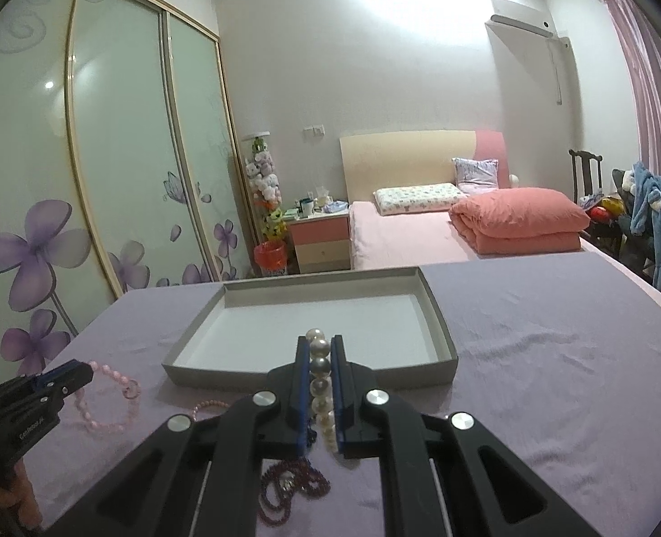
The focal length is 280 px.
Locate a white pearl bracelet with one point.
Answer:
[320,380]

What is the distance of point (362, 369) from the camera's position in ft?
0.312

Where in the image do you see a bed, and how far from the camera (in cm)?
[411,245], 135.5 cm

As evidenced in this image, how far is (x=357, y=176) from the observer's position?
2.161 m

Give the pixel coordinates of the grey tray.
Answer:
(231, 375)

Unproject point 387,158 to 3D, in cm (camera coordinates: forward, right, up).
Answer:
(208.2, 46.7, 88.6)

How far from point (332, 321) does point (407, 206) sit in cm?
160.8

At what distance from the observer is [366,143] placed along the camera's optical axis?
6.751ft

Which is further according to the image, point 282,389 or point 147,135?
point 147,135

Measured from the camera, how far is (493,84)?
1744mm

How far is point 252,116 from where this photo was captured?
2.048 metres

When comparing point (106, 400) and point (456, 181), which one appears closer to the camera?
point (106, 400)

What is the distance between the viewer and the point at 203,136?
5.349ft

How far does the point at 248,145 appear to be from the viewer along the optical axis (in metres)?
2.047

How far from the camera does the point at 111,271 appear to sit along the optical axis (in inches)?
32.09

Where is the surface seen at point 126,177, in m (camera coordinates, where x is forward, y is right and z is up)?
(0.959, -0.920, 0.426)

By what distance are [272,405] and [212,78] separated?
96.22 inches

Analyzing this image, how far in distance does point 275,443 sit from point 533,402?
261mm

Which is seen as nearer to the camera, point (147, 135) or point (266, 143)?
point (147, 135)

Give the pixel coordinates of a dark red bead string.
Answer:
[292,486]

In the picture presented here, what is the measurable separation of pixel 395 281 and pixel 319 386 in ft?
1.062
